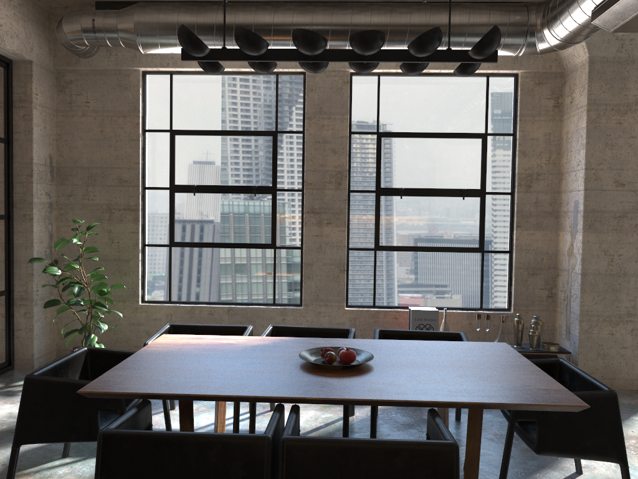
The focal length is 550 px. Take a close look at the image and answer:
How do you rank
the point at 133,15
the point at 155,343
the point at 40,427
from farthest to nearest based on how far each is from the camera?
the point at 133,15, the point at 155,343, the point at 40,427

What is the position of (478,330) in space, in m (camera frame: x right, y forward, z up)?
(1.71, 5.90, -0.98)

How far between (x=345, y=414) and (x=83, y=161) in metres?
4.06

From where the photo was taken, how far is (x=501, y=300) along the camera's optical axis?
235 inches

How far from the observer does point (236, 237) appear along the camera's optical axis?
19.8ft

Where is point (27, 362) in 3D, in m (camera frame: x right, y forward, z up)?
(-2.98, 5.66, -1.26)

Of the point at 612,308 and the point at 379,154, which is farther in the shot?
the point at 379,154

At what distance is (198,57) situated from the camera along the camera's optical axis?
3184 mm

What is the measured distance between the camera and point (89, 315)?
6.06m

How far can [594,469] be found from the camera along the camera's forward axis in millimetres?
3573

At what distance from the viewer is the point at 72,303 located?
5.44 metres

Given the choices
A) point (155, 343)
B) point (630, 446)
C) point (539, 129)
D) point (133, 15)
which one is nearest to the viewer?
point (155, 343)

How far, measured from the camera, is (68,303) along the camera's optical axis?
5437 mm

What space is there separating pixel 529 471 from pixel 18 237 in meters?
5.09

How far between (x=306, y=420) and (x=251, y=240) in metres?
2.28

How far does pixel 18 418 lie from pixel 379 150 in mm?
4198

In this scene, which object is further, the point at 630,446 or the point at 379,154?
the point at 379,154

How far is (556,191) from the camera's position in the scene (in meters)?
5.82

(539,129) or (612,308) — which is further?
(539,129)

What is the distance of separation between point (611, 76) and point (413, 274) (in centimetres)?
269

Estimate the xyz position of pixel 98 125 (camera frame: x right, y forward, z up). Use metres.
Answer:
(-2.39, 5.97, 1.24)

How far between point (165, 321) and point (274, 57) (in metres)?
3.73

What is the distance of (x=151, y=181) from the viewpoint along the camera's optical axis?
6049mm
